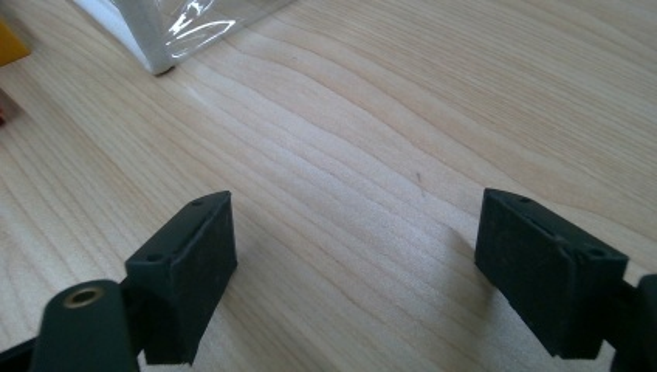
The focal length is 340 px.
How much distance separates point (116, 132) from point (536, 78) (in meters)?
0.17

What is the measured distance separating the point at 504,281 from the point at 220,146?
0.10 metres

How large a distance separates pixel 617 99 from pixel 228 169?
0.16 m

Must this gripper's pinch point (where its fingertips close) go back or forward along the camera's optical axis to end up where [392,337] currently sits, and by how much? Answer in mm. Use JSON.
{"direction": "back", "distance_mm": 20}

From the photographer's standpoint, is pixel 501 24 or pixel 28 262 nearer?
pixel 28 262

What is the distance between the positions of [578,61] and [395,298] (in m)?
0.14

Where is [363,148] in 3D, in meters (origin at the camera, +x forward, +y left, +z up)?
(0.123, -0.013, 0.014)

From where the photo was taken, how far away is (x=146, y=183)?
0.12m

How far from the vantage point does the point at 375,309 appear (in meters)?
0.10

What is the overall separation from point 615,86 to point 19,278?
0.741 ft

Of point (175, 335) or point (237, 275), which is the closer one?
point (175, 335)

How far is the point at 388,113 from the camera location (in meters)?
0.13

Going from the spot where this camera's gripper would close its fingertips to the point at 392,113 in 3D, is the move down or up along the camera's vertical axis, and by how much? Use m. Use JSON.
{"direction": "up", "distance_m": 0.035}

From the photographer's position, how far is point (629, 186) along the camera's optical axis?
11.6cm

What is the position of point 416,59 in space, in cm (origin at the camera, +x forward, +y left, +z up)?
(14.6, -3.8, 5.5)

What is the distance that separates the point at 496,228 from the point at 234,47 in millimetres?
130

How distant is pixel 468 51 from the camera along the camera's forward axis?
0.15m

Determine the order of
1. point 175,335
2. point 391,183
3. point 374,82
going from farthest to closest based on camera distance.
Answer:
point 374,82 → point 391,183 → point 175,335

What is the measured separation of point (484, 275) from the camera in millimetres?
98

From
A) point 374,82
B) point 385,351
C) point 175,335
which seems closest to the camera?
point 175,335

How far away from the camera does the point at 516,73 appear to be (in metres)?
0.14

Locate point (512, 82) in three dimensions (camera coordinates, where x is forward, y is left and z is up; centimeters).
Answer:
(14.0, -7.7, 4.3)

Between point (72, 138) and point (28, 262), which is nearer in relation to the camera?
point (28, 262)

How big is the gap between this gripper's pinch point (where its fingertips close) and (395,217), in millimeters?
14

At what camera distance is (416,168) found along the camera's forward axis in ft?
0.39

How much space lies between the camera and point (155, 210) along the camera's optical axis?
111mm

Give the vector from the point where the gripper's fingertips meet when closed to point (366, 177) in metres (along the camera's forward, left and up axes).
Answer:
(0.005, -0.005, 0.010)
